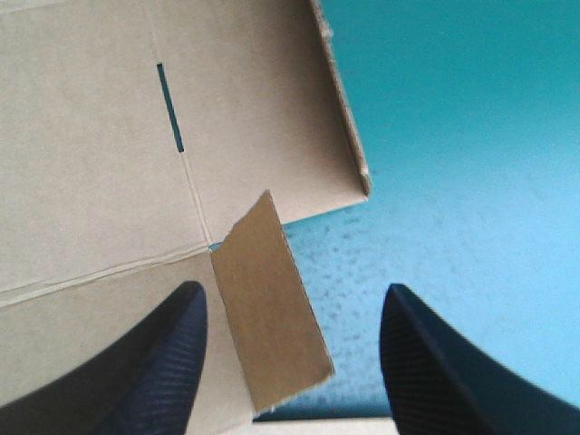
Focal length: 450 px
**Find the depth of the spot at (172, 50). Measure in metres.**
The depth is 0.288 m.

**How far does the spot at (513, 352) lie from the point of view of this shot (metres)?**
The camera is 0.295 m from the spot at (513, 352).

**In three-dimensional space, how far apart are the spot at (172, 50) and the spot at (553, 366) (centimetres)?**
It's about 32.5 cm.

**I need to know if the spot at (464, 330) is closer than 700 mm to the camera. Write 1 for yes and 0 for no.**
1

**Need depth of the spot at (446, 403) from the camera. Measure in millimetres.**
The camera is 78 mm from the spot at (446, 403).

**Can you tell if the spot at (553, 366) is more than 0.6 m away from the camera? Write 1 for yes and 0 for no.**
0

